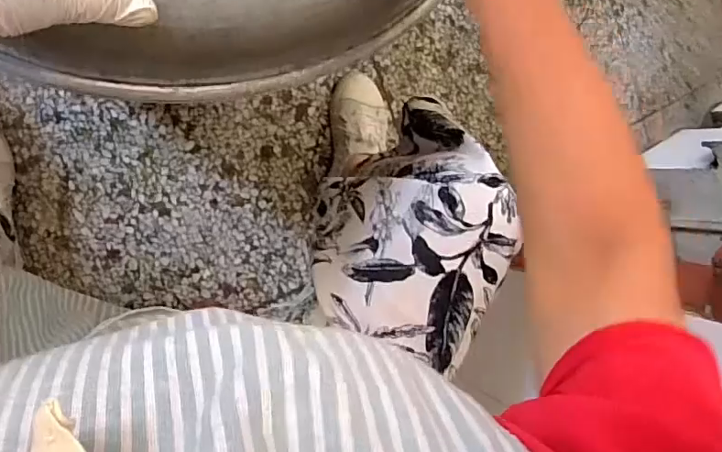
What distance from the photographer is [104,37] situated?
0.29 meters

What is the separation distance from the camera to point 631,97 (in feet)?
4.14

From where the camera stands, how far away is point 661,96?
131.1cm

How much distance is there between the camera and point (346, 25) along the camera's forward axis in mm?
347

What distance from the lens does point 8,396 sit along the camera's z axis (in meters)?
0.18

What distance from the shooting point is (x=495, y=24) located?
0.30 meters

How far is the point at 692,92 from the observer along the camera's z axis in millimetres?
1404
